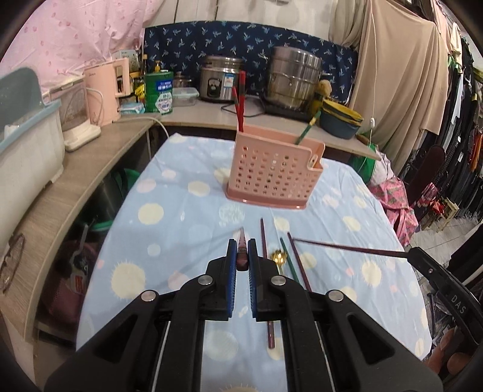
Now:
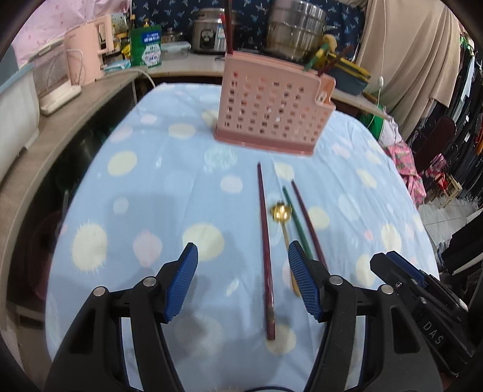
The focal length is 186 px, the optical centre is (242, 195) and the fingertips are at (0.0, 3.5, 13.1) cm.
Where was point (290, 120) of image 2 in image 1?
[287, 183]
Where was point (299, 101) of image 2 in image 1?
[294, 168]
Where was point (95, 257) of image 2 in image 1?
[134, 289]
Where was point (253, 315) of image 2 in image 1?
[258, 330]
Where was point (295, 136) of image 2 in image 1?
[291, 194]
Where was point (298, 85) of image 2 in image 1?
[293, 156]
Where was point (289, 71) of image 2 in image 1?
[286, 145]
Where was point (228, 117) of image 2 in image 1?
[238, 181]
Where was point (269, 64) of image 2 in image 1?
[270, 141]
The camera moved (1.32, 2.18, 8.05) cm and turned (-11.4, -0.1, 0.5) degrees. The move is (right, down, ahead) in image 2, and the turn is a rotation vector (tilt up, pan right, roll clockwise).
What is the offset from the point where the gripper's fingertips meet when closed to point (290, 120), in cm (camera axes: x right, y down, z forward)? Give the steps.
Match in image 1: (287, 183)
Lens distortion: too large to triangulate
Estimated depth ~ 27.2 cm
Right of the camera ~ 7.7 cm
Down from the camera ~ -12.0 cm
From the fingertips = (right, down, depth) - fingertips = (7.7, -12.0, 27.2) - (0.0, 3.5, 13.1) = (7.7, -15.5, 14.1) cm
Would the fingertips close on that exact spot? no
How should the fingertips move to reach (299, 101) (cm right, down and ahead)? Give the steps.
Match in image 1: (294, 168)
Lens distortion: too large to triangulate
Estimated depth ~ 24.2 cm
Right of the camera ~ 8.6 cm
Down from the camera ~ -14.0 cm
From the fingertips = (right, down, depth) - fingertips = (8.6, -14.0, 24.2) - (0.0, 3.5, 13.1) = (8.6, -17.5, 11.1) cm
Would the fingertips close on that exact spot? no
